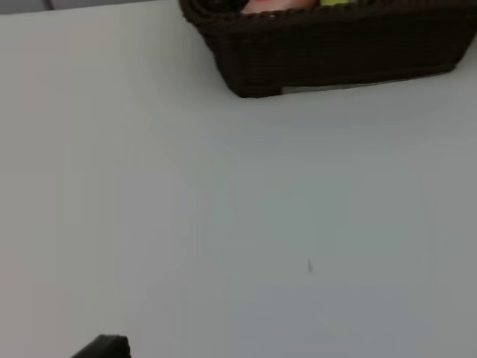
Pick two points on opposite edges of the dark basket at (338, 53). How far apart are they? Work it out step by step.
Real size ≈ 24.4 cm
Opposite edges: (209, 48), (467, 48)
Apparent size = 467 − 209 = 258 px
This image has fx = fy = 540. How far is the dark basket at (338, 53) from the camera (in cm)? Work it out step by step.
Distance = focal length × real size ÷ apparent size = 540 × 24.4 ÷ 258 = 51.1 cm
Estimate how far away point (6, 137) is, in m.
0.492
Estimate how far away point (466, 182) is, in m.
0.469
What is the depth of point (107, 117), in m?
0.510
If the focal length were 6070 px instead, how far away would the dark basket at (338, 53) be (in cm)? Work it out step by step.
Distance = focal length × real size ÷ apparent size = 6070 × 24.4 ÷ 258 = 574.1 cm
